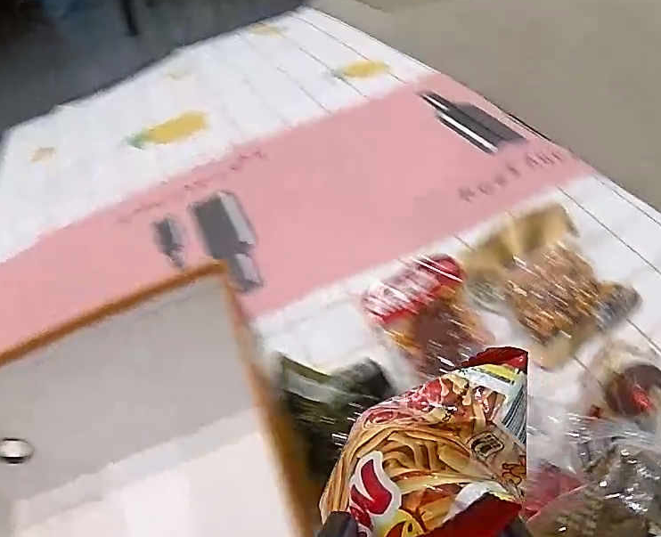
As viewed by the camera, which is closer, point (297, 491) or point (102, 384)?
point (297, 491)

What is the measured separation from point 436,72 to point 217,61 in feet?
1.268

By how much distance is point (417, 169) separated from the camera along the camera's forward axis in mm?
574

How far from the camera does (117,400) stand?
14.61 inches

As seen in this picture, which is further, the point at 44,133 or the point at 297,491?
the point at 44,133

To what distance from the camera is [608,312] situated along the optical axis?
38.8 centimetres

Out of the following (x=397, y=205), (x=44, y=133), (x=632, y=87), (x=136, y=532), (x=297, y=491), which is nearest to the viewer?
(x=297, y=491)

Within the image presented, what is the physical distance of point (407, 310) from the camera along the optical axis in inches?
16.20

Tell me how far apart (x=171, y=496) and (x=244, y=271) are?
0.205 meters

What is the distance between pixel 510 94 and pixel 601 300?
1.119ft

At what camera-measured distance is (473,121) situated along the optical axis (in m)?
0.620

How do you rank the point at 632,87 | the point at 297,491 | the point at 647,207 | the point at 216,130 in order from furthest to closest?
the point at 216,130 > the point at 632,87 > the point at 647,207 > the point at 297,491

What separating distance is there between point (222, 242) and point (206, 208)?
0.067 metres

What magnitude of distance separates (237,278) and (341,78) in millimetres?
363

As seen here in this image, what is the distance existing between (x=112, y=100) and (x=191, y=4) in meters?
2.575

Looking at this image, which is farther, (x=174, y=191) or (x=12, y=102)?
(x=12, y=102)

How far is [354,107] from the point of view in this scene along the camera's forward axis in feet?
2.326

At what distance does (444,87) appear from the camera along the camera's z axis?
0.697m

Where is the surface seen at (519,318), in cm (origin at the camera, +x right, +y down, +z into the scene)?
(11.8, 3.0, 40.4)

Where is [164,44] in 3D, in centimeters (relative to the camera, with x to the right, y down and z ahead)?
(-73.8, -98.5, 274.0)

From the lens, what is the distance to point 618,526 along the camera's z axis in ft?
0.626

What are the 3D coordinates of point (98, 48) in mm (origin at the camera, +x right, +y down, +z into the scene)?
(-1168, -1111, 3063)

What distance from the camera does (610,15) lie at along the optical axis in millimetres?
794
